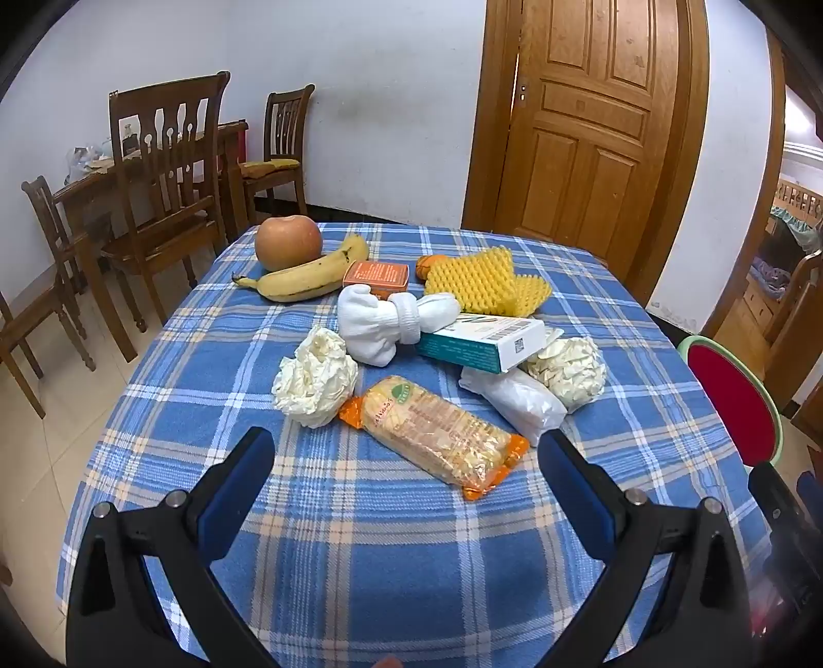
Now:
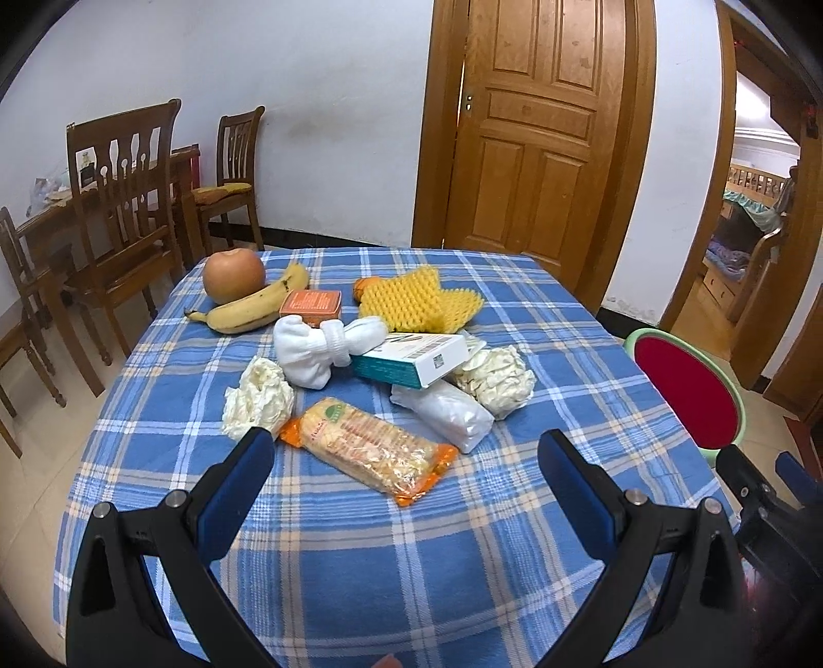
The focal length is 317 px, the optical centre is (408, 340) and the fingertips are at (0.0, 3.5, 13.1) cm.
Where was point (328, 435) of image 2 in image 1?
[394, 417]
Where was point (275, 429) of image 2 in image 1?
[335, 407]
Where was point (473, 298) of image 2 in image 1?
[542, 285]
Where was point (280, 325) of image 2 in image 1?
[347, 294]
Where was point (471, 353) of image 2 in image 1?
[548, 341]
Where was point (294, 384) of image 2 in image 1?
[356, 359]
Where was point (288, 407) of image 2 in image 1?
[352, 383]
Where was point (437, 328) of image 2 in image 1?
[509, 312]
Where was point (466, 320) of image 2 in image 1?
[535, 307]
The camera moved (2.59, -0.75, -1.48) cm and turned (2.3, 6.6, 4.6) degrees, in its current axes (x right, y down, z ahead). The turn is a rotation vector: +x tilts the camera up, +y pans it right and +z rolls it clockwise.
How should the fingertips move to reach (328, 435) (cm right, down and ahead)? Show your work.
Match in image 1: (394, 417)
Lens distortion: too large to triangulate
Depth by eye ≈ 18.5 cm
Right of the camera ≈ -5.0 cm
Down from the camera ≈ 5.9 cm
From the fingertips = (right, down, depth) − fingertips = (-5.0, 5.9, 18.5) − (0.0, 3.5, 13.1) = (-5.0, 2.4, 5.4) cm
Would closing now pinch that exact spot? no
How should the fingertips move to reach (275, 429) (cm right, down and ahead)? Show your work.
Match in image 1: (335, 407)
Lens distortion: too large to triangulate
Depth by eye ≈ 17.9 cm
Right of the camera ≈ -8.2 cm
Down from the camera ≈ 5.6 cm
From the fingertips = (right, down, depth) − fingertips = (-8.2, 5.6, 17.9) − (0.0, 3.5, 13.1) = (-8.2, 2.1, 4.8) cm
Would closing now pinch that exact spot? no
